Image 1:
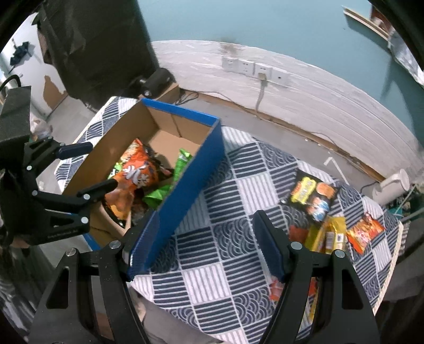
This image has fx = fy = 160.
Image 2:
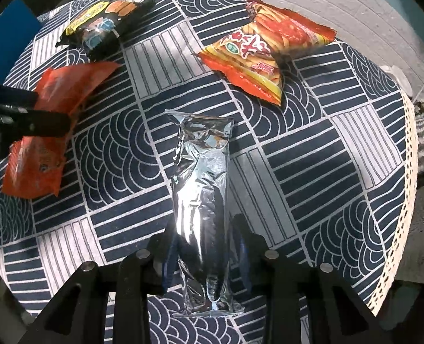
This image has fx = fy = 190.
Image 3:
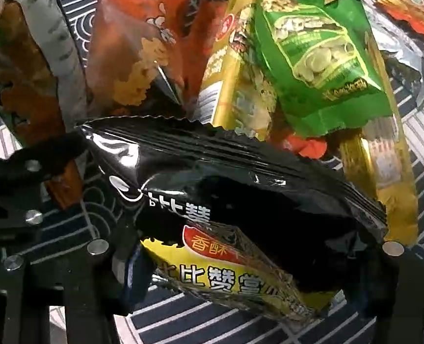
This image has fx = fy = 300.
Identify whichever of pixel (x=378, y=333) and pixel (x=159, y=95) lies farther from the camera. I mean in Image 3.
pixel (x=159, y=95)
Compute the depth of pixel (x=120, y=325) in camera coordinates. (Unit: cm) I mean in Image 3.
15.4
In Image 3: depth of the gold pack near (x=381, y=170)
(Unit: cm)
15.0
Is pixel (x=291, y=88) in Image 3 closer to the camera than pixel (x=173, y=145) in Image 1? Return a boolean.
True
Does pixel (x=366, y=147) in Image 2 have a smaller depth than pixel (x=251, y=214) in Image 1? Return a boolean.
True
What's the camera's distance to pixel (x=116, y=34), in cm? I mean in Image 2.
12.6
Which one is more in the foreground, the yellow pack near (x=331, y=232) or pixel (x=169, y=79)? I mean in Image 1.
yellow pack near (x=331, y=232)
